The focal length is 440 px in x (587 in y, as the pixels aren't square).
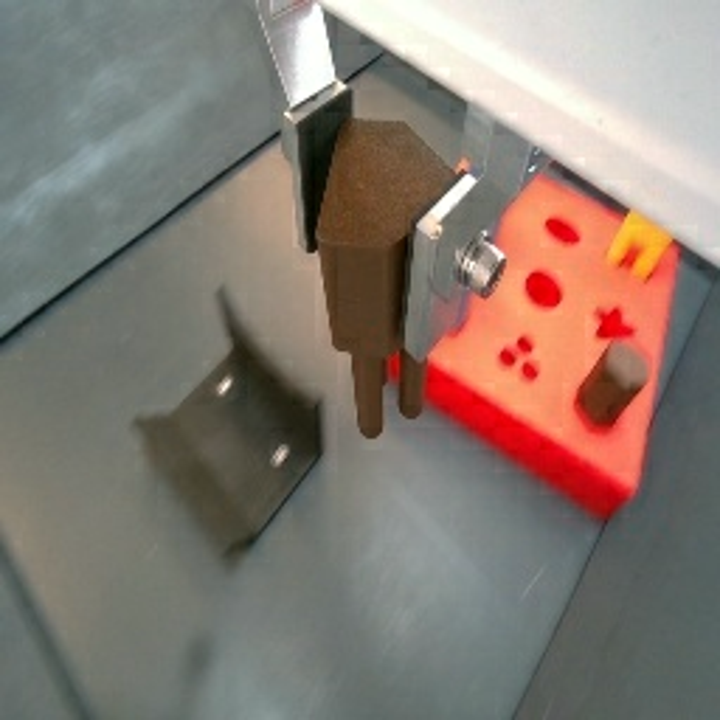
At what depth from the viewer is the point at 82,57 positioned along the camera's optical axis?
0.455 m

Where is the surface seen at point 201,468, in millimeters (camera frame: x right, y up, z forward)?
(-127, -68, 368)

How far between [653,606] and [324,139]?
12.88 inches

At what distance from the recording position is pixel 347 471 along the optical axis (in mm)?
386

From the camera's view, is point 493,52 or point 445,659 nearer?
point 493,52

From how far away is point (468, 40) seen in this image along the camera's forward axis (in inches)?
3.04

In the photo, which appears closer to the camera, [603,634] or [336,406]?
[603,634]

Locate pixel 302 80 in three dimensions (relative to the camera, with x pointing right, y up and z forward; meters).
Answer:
(-0.014, 0.060, 0.125)

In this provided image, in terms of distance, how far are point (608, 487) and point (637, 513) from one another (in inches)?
1.41

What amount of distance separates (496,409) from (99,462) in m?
0.345

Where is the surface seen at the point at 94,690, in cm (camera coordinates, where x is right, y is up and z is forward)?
(-18.5, -17.8, 31.2)

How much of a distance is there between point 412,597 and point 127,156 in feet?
1.471

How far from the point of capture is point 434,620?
1.108 ft

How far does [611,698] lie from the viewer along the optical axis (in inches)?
10.97

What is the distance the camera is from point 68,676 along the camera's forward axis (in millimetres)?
315

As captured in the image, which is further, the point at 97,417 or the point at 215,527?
the point at 97,417

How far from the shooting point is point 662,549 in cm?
32.3

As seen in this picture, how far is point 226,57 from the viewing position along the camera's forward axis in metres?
0.534

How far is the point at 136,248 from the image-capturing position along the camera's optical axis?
487 mm

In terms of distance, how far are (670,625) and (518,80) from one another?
32.8 cm

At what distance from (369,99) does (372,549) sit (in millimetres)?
467

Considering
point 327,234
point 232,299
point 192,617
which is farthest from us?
point 232,299

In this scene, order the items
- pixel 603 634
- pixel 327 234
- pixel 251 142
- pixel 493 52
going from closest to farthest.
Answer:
pixel 493 52, pixel 327 234, pixel 603 634, pixel 251 142
